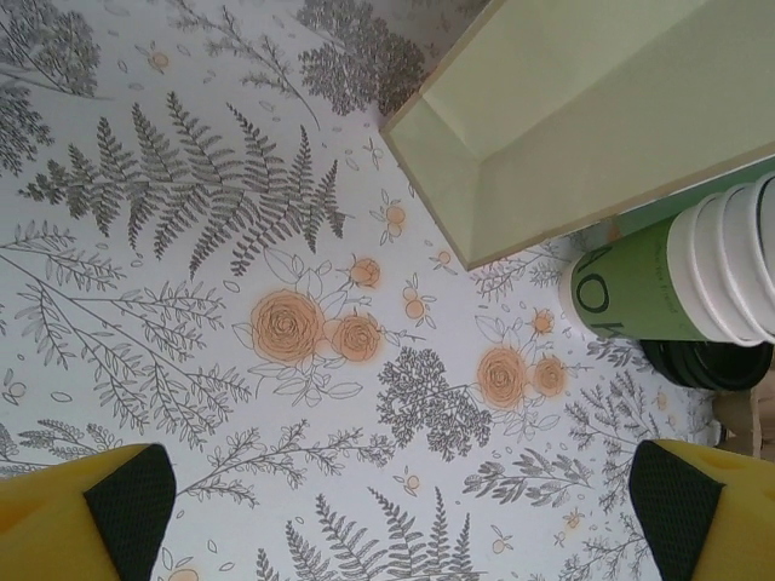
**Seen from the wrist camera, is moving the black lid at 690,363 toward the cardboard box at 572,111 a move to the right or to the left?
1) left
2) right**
1

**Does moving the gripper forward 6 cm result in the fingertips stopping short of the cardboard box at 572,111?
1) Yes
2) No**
1

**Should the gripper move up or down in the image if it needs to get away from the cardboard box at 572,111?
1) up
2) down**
2

